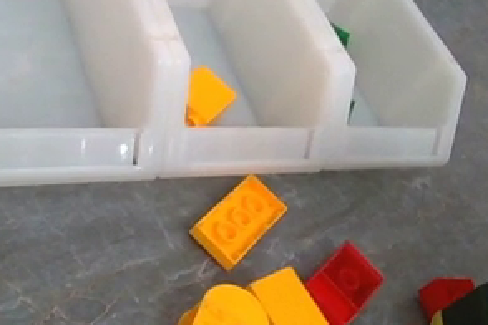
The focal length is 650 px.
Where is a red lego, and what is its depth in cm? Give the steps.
Location: (342, 286)
Edges: (318, 270), (359, 311)
Apparent span = sqrt((359 - 318)^2 + (311 - 270)^2) = 58 px
Real span: about 3.3 cm
Depth = focal length * real span / apparent span = 650 * 3.3 / 58 = 37.0 cm
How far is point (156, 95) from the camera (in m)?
0.347
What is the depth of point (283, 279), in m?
0.349
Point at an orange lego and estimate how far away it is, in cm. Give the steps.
Location: (231, 227)
Edges: (221, 203), (257, 239)
Apparent span = sqrt((257 - 221)^2 + (239 - 203)^2) = 51 px
Real span: about 3.1 cm
Depth = focal length * real span / apparent span = 650 * 3.1 / 51 = 39.5 cm
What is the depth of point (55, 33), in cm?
43.4
